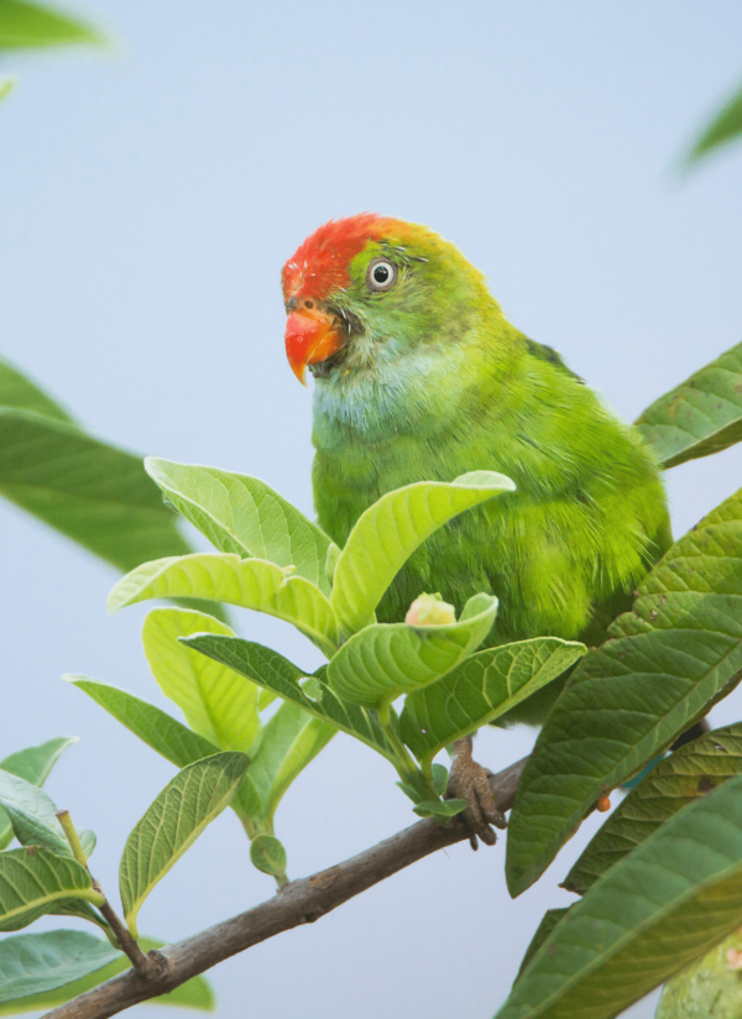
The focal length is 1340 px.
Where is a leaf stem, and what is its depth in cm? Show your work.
Pixel: (109, 912)
Endpoints: (57, 810), (149, 976)
Apparent span = sqrt((149 - 57)^2 + (976 - 810)^2) = 190 px
Actual span: about 2.9 cm
Distance = focal length * actual span / apparent span = 1340 * 2.9 / 190 = 20.5 cm
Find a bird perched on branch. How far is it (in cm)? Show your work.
Pixel: (456, 421)
Endpoints: (308, 239), (616, 613)
Apparent span = sqrt((616 - 308)^2 + (613 - 239)^2) = 484 px
Actual span: about 9.6 cm
Distance = focal length * actual span / apparent span = 1340 * 9.6 / 484 = 26.6 cm
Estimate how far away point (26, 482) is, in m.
0.241
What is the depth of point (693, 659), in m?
0.192
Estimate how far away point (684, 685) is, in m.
0.192
